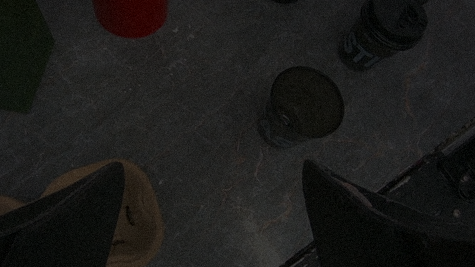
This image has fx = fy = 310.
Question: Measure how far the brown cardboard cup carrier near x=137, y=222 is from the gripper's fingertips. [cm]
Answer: about 19.9 cm

